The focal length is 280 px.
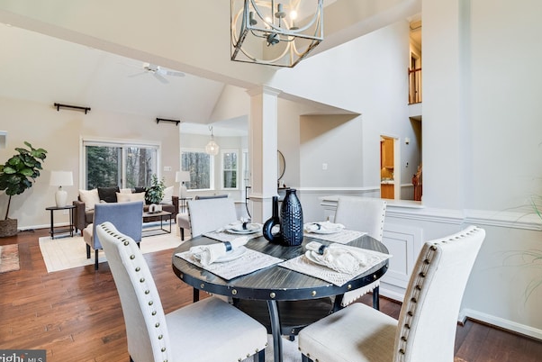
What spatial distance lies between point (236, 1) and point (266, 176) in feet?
6.79

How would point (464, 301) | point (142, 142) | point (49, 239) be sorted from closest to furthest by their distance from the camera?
point (464, 301) → point (49, 239) → point (142, 142)

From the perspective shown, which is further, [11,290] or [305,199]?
[305,199]

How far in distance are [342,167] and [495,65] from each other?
3554 mm

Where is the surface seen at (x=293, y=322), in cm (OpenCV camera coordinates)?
(12, 79, 154)

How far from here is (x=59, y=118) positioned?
20.1 ft

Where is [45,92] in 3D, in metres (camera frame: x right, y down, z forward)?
(-4.71, -1.85, 5.77)

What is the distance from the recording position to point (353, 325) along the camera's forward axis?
1.26 metres

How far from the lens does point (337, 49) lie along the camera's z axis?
491cm

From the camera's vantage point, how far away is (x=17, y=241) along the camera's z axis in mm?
4790

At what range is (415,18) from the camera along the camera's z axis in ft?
23.7

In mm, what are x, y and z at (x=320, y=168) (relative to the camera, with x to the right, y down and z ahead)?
(1030, -251, 5681)

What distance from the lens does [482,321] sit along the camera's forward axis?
215 centimetres

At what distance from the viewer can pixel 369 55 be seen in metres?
5.73

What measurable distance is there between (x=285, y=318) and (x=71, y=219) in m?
5.38

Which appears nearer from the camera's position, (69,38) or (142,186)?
(69,38)

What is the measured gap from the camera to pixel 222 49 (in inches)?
118

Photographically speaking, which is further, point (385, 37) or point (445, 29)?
point (385, 37)

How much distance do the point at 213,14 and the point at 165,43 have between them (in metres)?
0.71

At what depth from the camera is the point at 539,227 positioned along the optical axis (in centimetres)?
191

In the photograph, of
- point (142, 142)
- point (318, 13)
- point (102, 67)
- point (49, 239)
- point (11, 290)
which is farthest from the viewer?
point (142, 142)

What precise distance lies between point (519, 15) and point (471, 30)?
292 mm

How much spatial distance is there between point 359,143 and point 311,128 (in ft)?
3.30
